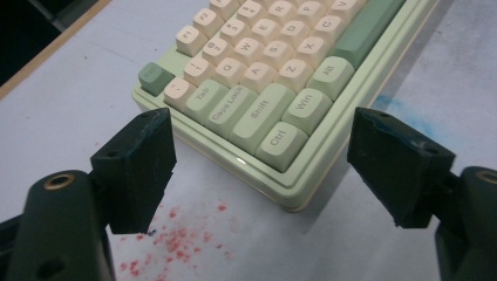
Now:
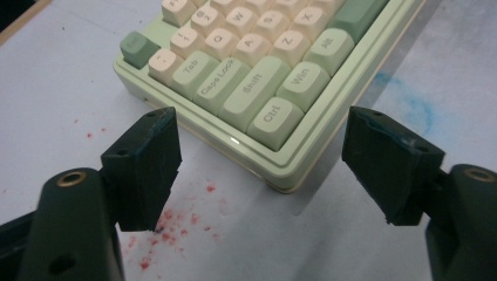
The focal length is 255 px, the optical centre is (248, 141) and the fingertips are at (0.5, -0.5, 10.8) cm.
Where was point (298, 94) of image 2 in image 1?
[302, 118]
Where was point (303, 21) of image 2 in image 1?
[305, 50]
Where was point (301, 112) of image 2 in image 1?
[306, 135]
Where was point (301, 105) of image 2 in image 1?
[305, 129]
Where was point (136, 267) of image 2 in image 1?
out of view
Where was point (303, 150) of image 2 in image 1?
[308, 171]
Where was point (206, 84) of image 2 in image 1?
[217, 110]
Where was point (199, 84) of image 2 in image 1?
[211, 111]
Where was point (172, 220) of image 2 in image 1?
[186, 238]
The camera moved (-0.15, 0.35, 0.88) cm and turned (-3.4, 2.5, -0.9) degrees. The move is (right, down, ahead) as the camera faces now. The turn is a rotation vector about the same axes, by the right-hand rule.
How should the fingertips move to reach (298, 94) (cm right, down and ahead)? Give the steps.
Same point in image 1: (302, 118)
Lens distortion: small
Corrected for the turn = (302, 118) rotated by (3.4, -2.5, 0.9) degrees = (291, 104)
Shift in y = 104 - 94 = 10 px
Pixels from centre = 104 - 141 = -37 px
Depth = (focal length * move down - pixels from centre * move ahead) / shift = (255 * 0.35 - (-37) * 0.88) / 10 = (89.25 - (-32.56)) / 10 = 121.81 / 10 = 12.2 cm
Right of the camera = (x - centre x) * depth / focal length = (298 - 248) * 12.2 / 255 = 2.4 cm
Down from the camera = (y - centre y) * depth / focal length = (94 - 141) * 12.2 / 255 = -2.2 cm
Offset = (right, down, depth) - fingertips = (2.4, -2.2, 12.2) - (0.5, -0.5, 10.8) = (1.9, -1.7, 1.4) cm
If I closed now, would that point be between the fingertips? no
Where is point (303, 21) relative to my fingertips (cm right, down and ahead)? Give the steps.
Same point in image 1: (305, 50)
Lens distortion: small
Corrected for the turn = (305, 50) rotated by (3.4, -2.5, 0.9) degrees = (296, 34)
Shift in y = 34 - 21 = 13 px
Pixels from centre = 34 - 141 = -107 px
Depth = (focal length * move down - pixels from centre * move ahead) / shift = (255 * 0.35 - (-107) * 0.88) / 13 = (89.25 - (-94.16)) / 13 = 183.41 / 13 = 14.1 cm
Right of the camera = (x - centre x) * depth / focal length = (303 - 248) * 14.1 / 255 = 3.0 cm
Down from the camera = (y - centre y) * depth / focal length = (21 - 141) * 14.1 / 255 = -6.6 cm
Offset = (right, down, depth) - fingertips = (3.0, -6.6, 14.1) - (0.5, -0.5, 10.8) = (2.5, -6.1, 3.3) cm
If I closed now, would that point be between the fingertips? no
